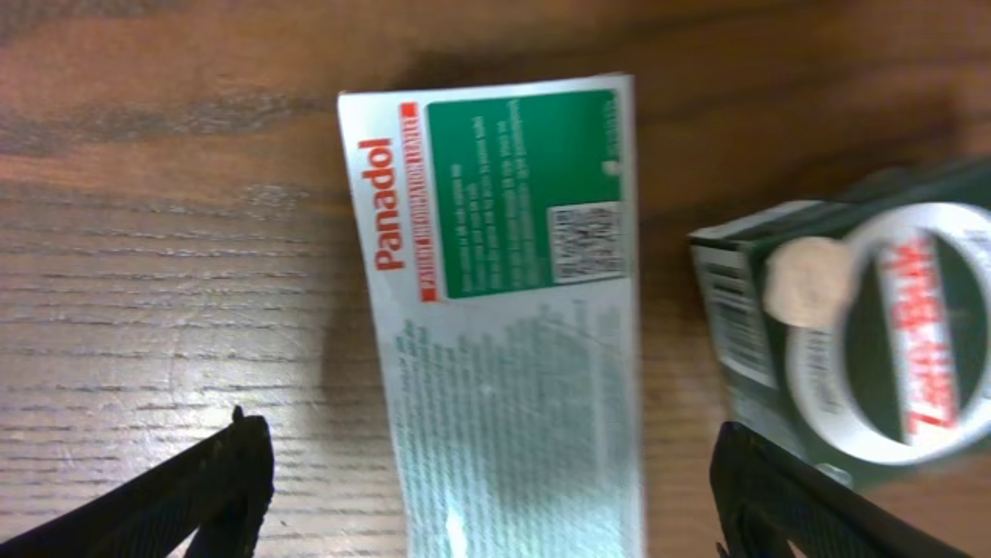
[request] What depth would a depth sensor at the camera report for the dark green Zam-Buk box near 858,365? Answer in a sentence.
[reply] From the viewpoint of this photo, the dark green Zam-Buk box near 858,365 is 0.101 m away.
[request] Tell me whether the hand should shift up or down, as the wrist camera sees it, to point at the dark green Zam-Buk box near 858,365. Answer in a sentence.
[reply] From the wrist cam's viewpoint, getting the tool on the dark green Zam-Buk box near 858,365 means going up.
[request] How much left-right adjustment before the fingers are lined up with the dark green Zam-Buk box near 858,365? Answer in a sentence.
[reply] The sideways correction needed to align the end effector with the dark green Zam-Buk box near 858,365 is 0.075 m right.
